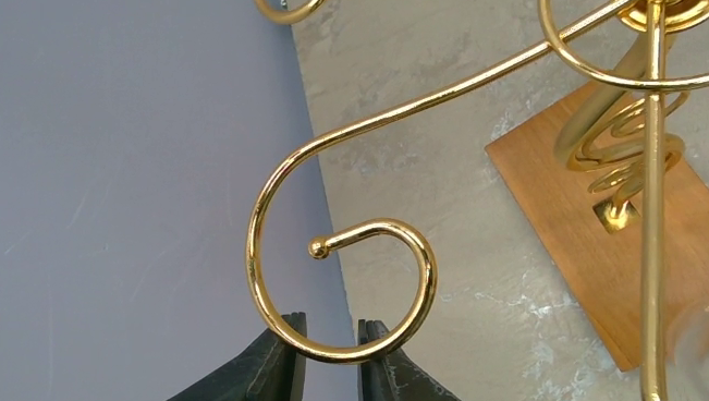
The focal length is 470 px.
### As seen in the photo, which lies farther from the camera: point (206, 142) or point (251, 357)? Answer in JSON.
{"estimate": "point (206, 142)"}

### Of point (557, 284) and point (89, 227), which is a longer way from the camera? Answer in JSON.
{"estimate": "point (557, 284)"}

### Is it more than 10 in from the camera to point (572, 376)? Answer in JSON.
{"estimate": true}

### Report the point-to-point distance between point (572, 376) and point (557, 284). Measure in inches. Answer in JSON.
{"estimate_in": 3.0}

